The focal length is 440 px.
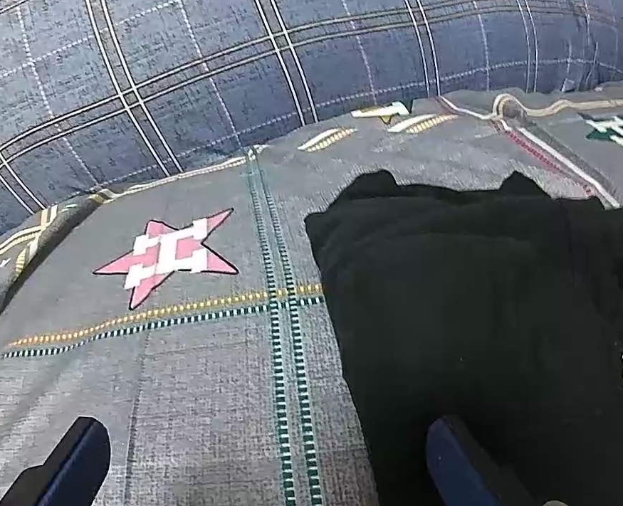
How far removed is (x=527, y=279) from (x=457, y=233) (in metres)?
0.036

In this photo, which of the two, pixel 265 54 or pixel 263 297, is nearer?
pixel 263 297

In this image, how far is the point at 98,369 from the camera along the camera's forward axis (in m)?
0.214

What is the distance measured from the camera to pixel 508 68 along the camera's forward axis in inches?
18.69

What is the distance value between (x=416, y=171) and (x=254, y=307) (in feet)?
0.535

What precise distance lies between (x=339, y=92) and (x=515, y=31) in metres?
0.248

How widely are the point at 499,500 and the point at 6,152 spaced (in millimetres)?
474

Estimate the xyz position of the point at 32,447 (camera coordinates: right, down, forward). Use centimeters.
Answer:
(-14.4, 9.9, 17.8)

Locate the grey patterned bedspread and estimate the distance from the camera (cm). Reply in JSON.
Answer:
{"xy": [181, 402], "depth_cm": 19.3}

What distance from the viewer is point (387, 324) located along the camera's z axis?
15.2cm

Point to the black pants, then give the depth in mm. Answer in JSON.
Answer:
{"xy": [487, 317], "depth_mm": 148}

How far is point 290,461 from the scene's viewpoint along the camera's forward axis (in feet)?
0.545

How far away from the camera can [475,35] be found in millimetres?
444

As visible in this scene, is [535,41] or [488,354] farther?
[535,41]

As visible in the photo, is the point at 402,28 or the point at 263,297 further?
the point at 402,28

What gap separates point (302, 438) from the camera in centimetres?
17.3

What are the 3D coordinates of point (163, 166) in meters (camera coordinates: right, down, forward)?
(-0.152, -0.093, 0.433)

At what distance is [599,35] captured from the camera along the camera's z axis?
1.591 feet

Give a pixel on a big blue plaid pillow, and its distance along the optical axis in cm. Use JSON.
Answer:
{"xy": [215, 11], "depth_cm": 37.6}

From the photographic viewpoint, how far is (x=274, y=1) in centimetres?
38.7
